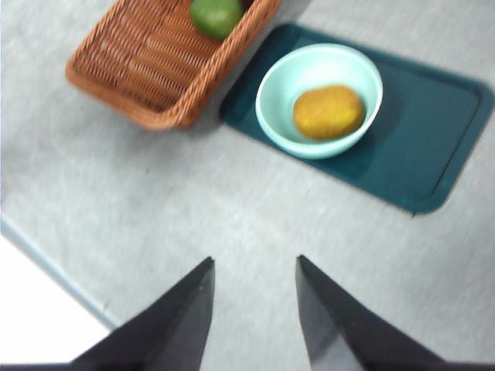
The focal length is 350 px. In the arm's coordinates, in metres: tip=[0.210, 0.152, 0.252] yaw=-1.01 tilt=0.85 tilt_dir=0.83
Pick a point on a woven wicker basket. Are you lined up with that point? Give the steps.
Woven wicker basket: at (166, 65)
Where the gripper would land if it went straight down: (321, 318)
Offset right in the picture ≈ -0.180 m
Offset up in the picture ≈ 0.316 m
Picture right, in the arm's axes = (cos(yaw), sin(yaw)) = (cos(-1.01), sin(-1.01)) = (0.532, -0.847)
Picture up, in the arm's axes = (-sin(yaw), cos(yaw)) = (0.847, 0.532)
Move = offset right × picture right + offset up × picture up = -0.180 × (0.532, -0.847) + 0.316 × (0.847, 0.532) = (0.172, 0.321) m
Target = tip + move = (0.210, 0.152) + (0.172, 0.321) = (0.382, 0.473) m
Length of the move = √(0.172² + 0.321²) = 0.364 m
Lined up (within 0.02 m)? 0.364 ≥ 0.02, so no
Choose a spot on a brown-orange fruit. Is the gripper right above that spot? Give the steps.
Brown-orange fruit: at (329, 112)
Where the gripper would land if it went straight down: (321, 318)
Offset right in the picture ≈ 0.026 m
Offset up in the picture ≈ 0.187 m
Picture right, in the arm's axes = (cos(yaw), sin(yaw)) = (cos(-1.01), sin(-1.01)) = (0.532, -0.847)
Picture up, in the arm's axes = (-sin(yaw), cos(yaw)) = (0.847, 0.532)
Move = offset right × picture right + offset up × picture up = 0.026 × (0.532, -0.847) + 0.187 × (0.847, 0.532) = (0.172, 0.077) m
Target = tip + move = (0.210, 0.152) + (0.172, 0.077) = (0.382, 0.229) m
Length of the move = √(0.172² + 0.077²) = 0.188 m
Lined up (within 0.02 m)? 0.188 ≥ 0.02, so no
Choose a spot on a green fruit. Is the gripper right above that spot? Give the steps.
Green fruit: at (215, 15)
Where the gripper would land if it went straight down: (321, 318)
Offset right in the picture ≈ -0.092 m
Offset up in the picture ≈ 0.328 m
Picture right, in the arm's axes = (cos(yaw), sin(yaw)) = (cos(-1.01), sin(-1.01)) = (0.532, -0.847)
Picture up, in the arm's axes = (-sin(yaw), cos(yaw)) = (0.847, 0.532)
Move = offset right × picture right + offset up × picture up = -0.092 × (0.532, -0.847) + 0.328 × (0.847, 0.532) = (0.229, 0.252) m
Target = tip + move = (0.210, 0.152) + (0.229, 0.252) = (0.439, 0.404) m
Length of the move = √(0.229² + 0.252²) = 0.341 m
Lined up (within 0.02 m)? 0.341 ≥ 0.02, so no
